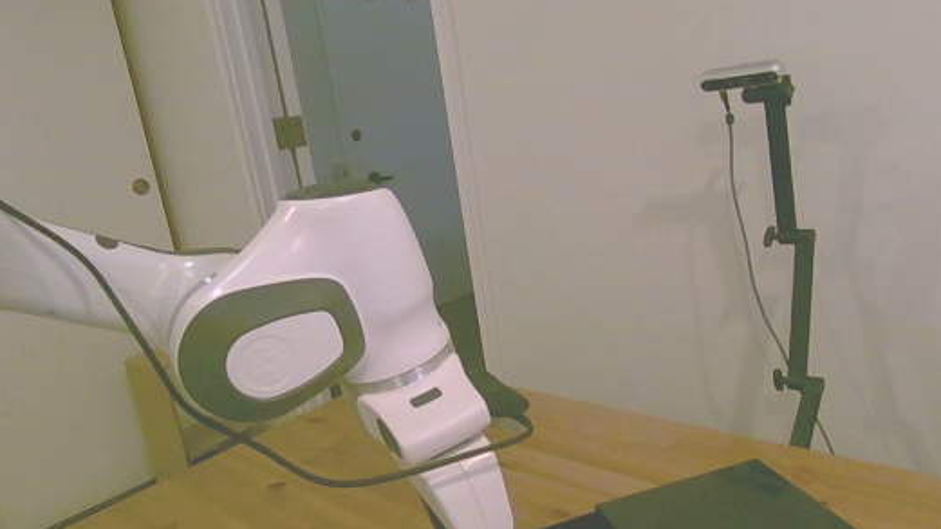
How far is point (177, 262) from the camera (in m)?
0.51
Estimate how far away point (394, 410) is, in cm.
47.1
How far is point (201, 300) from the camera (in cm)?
42.2
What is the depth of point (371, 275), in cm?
45.8
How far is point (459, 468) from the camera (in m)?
0.46
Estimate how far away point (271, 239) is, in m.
0.45
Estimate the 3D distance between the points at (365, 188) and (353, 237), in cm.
3.4
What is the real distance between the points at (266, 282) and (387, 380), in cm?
10.6
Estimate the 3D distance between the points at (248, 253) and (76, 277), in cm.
12.3
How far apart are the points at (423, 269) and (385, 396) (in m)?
0.09
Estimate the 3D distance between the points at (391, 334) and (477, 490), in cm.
11.7
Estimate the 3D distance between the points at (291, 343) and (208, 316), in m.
0.05
